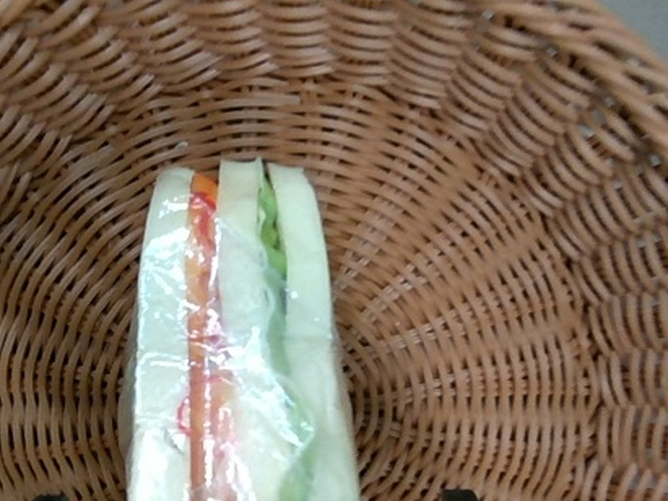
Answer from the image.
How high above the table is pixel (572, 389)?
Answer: ~15 mm
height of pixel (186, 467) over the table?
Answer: ~82 mm
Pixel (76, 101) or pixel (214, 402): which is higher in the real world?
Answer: Pixel (214, 402)
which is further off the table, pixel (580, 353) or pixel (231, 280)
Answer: Pixel (231, 280)
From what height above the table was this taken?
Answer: ~229 mm
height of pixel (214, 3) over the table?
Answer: ~39 mm
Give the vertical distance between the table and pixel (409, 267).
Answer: ~0 mm
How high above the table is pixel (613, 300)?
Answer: ~26 mm
